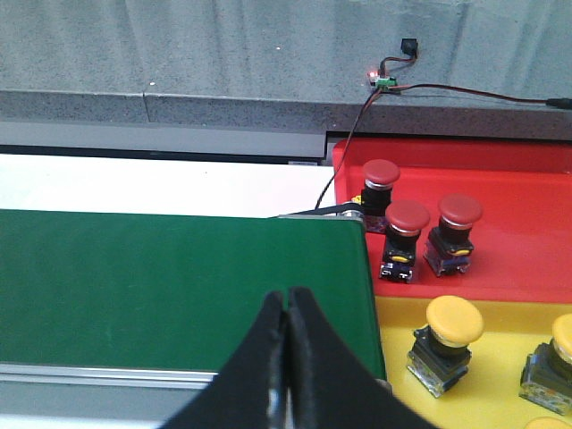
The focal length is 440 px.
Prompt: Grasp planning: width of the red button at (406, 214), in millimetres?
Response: About 37 millimetres.

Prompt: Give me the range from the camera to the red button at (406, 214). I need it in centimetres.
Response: Somewhere near 38.5 centimetres.

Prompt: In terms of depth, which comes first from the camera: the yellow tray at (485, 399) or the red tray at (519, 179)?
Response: The yellow tray is the nearer one.

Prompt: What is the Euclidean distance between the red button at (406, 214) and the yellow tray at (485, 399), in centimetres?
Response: It comes to 15.4 centimetres.

